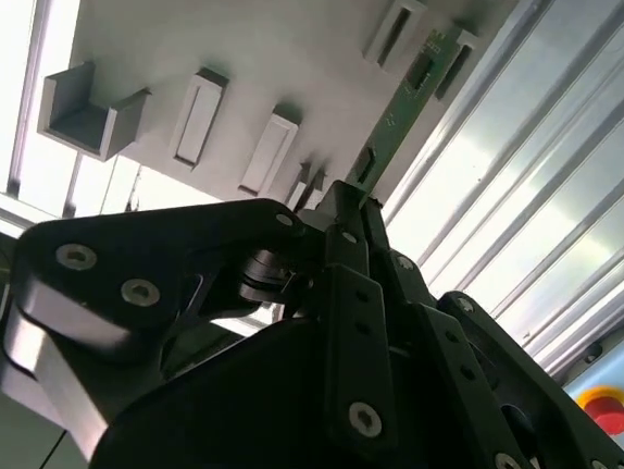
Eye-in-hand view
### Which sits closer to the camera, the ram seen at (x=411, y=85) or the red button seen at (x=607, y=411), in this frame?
The ram

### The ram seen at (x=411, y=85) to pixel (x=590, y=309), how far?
About 26 centimetres

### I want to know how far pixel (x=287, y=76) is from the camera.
About 24 centimetres

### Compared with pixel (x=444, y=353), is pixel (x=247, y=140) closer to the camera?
No

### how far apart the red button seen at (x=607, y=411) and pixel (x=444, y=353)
About 31 centimetres

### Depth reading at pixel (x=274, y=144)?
About 25 centimetres

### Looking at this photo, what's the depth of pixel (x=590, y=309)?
About 32 centimetres

